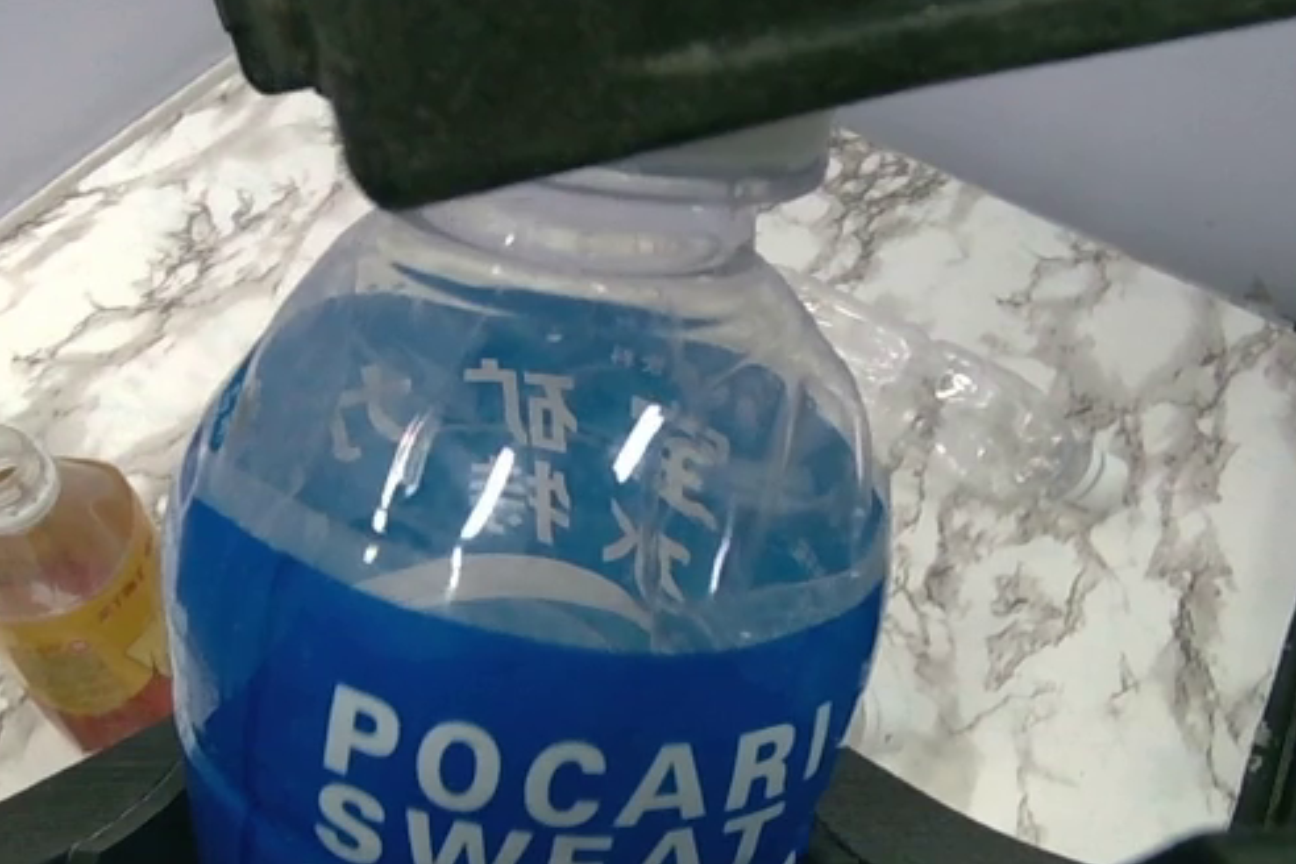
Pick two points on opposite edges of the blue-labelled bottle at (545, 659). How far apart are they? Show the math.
Physical size ~ 5.2 cm
Edge pixels: (181, 718), (880, 606)
Size in the image = sqrt((880 - 181)**2 + (718 - 606)**2) = 708 px
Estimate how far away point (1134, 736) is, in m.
0.47
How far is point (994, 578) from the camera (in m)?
0.52
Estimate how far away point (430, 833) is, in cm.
6.7
